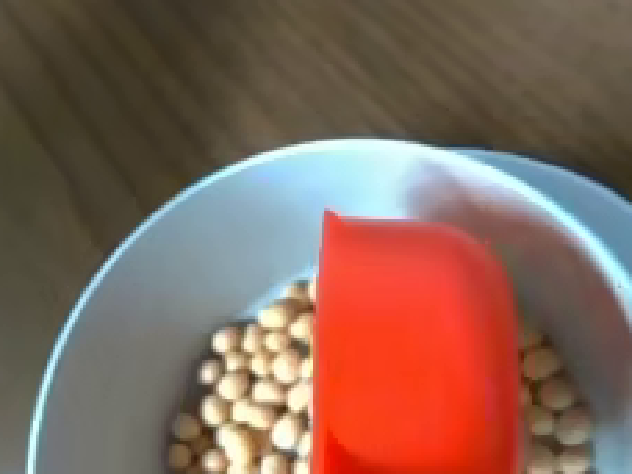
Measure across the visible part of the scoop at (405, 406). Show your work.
Physical size: about 2.8 cm
Opposite edges: (315, 403), (517, 411)
Apparent size = sqrt((517 - 315)^2 + (411 - 403)^2) = 202 px
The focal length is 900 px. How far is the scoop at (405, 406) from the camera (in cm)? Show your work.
Depth = focal length * physical size / apparent size = 900 * 2.8 / 202 = 12.5 cm
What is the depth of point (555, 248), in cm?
15.7
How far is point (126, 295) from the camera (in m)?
0.181
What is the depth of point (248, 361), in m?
0.205
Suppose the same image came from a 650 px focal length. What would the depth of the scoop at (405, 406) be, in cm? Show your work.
Depth = focal length * physical size / apparent size = 650 * 2.8 / 202 = 9.0 cm
